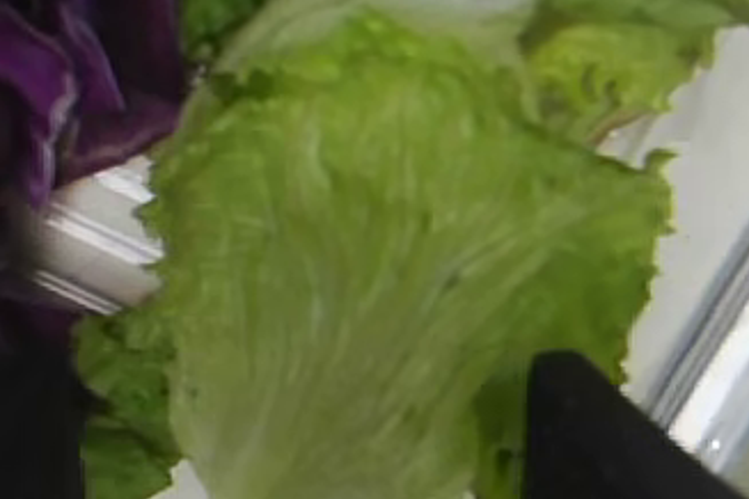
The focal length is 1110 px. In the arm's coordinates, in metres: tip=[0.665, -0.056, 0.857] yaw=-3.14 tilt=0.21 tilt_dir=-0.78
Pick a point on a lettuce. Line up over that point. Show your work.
Lettuce: at (390, 280)
Spot straight below the gripper: (332, 334)
Error right in the image ≈ 0.007 m
Error up in the image ≈ 0.008 m
Image right, in the arm's axes = (cos(yaw), sin(yaw)) = (cos(-3.14), sin(-3.14)) = (-1.000, -0.002)
Image up, in the arm's axes = (-sin(yaw), cos(yaw)) = (0.002, -1.000)
Move = error right × image right + error up × image up = 0.007 × (-1.000, -0.002) + 0.008 × (0.002, -1.000) = (-0.007, -0.008) m
Goal = tip + move = (0.665, -0.056) + (-0.007, -0.008) = (0.658, -0.064) m
Length of the move = √((-0.007)² + (-0.008)²) = 0.011 m
Lined up before moving (within 0.02 m)? 0.011 < 0.02, so yes
